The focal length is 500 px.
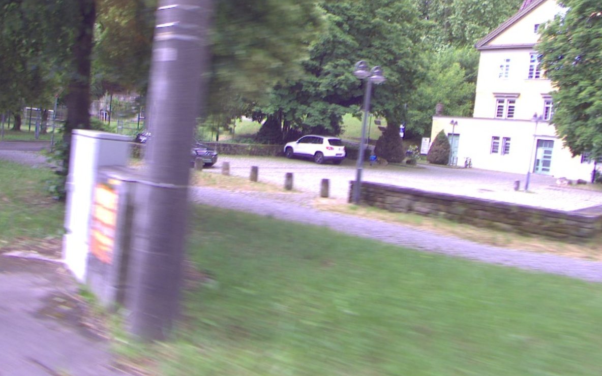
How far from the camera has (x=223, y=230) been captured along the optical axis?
758 cm

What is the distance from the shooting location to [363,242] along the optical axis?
27.9 feet

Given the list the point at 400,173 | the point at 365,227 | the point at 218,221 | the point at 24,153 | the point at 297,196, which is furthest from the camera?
the point at 400,173

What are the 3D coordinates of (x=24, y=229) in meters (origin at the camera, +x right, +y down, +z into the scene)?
(-3.49, 0.51, 6.33)

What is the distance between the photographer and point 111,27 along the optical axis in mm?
11723

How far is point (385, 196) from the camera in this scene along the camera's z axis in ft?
43.3

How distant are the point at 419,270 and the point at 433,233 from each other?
4.80m

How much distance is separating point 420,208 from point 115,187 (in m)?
9.71

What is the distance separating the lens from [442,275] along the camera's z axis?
603cm

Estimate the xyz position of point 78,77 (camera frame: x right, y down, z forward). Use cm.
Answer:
(-369, -175, 822)

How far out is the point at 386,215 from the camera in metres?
12.3

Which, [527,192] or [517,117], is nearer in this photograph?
[527,192]

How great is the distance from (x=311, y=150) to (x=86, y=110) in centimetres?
2265

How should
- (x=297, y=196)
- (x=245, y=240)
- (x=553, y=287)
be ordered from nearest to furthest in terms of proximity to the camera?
1. (x=553, y=287)
2. (x=245, y=240)
3. (x=297, y=196)

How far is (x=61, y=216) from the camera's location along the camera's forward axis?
7291mm

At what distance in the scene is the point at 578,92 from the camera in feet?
88.9

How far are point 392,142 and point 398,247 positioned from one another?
30.4 m

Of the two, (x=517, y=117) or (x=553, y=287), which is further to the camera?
(x=517, y=117)

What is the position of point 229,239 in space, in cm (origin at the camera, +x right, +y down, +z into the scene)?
(-96, 66, 668)

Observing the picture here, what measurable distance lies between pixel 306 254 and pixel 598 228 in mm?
7143

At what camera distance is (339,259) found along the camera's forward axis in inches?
264

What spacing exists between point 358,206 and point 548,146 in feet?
115

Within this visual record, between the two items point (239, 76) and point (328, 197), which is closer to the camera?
point (239, 76)
